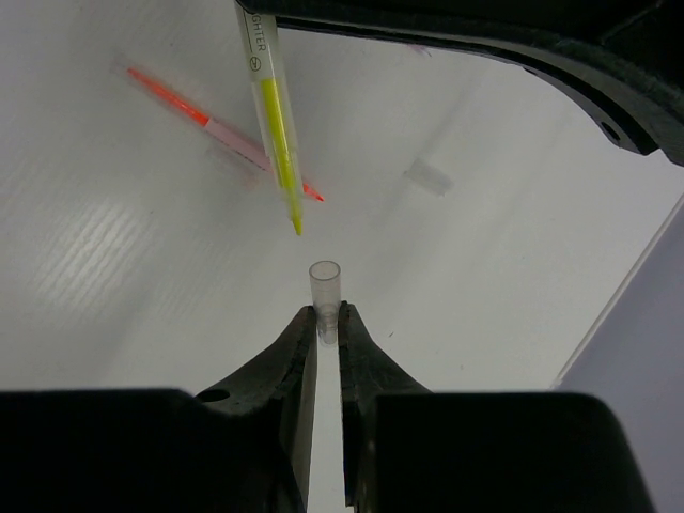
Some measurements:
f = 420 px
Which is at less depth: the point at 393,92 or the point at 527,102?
the point at 393,92

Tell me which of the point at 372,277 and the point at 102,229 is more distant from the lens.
the point at 372,277

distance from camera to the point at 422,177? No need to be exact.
333mm

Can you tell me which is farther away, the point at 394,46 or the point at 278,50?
the point at 394,46

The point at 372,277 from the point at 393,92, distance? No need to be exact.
141mm

